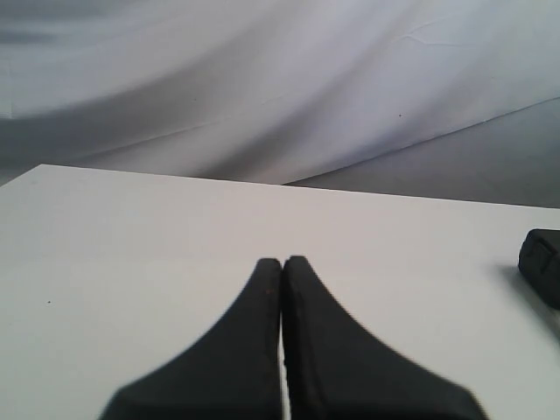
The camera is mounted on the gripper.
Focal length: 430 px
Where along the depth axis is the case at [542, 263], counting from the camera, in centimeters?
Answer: Depth: 46.6 centimeters.
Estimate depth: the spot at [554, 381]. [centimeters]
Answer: 36.5 centimeters.
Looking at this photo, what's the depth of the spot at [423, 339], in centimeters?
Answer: It's 40.2 centimeters away.
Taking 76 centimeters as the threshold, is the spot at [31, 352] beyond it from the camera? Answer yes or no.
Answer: No
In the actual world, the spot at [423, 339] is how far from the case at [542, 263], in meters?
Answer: Roughly 0.173 meters.
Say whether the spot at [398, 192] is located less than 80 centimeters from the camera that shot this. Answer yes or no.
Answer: No
